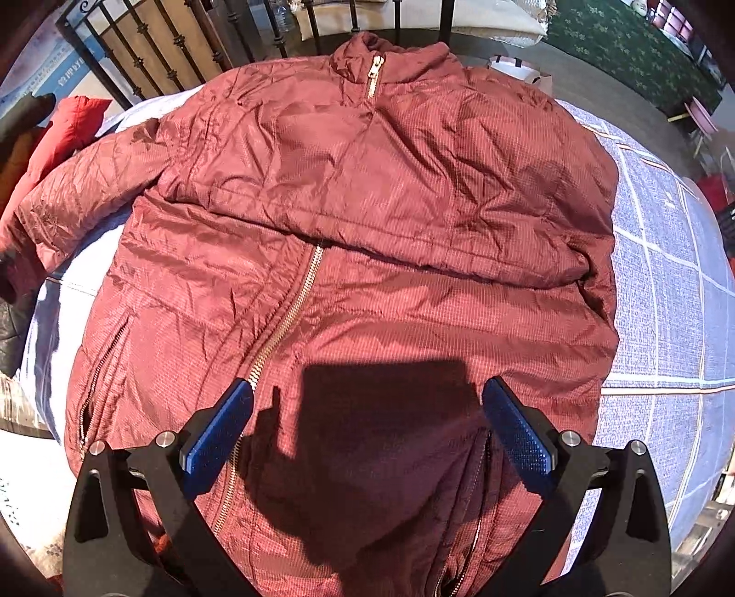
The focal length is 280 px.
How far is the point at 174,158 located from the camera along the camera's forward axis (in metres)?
0.24

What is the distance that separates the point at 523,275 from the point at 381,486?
0.545ft

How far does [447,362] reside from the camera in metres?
0.16

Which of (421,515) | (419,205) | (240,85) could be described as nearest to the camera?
(421,515)

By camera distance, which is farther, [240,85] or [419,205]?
[240,85]

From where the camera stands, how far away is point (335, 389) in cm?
16.2

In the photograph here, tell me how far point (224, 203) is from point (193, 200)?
5.1cm

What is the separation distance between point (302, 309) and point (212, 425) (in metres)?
0.13

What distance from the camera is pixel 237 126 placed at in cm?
22.2

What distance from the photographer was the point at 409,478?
137 millimetres

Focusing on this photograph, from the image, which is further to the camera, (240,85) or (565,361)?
(240,85)

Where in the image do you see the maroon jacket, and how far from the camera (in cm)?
(367, 207), 19.6 cm

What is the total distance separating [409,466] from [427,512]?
0.110ft

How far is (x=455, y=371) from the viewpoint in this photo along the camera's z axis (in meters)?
0.16

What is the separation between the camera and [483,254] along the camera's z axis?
18.3 cm

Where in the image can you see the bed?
(665,294)

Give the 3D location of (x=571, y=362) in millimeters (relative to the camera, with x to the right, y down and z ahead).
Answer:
(141, 41, 152)

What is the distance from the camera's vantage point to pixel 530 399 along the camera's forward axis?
0.491 feet

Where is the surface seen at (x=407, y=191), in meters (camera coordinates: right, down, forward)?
(0.031, -0.079, 0.189)
